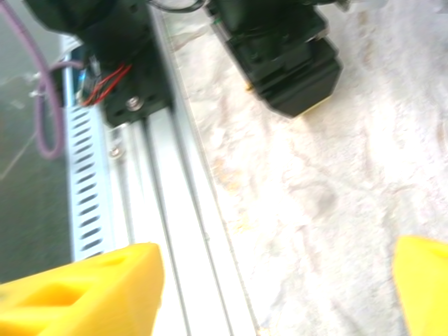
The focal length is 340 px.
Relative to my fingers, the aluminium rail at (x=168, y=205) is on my left.
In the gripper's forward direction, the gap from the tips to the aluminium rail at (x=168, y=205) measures 6.3 inches.
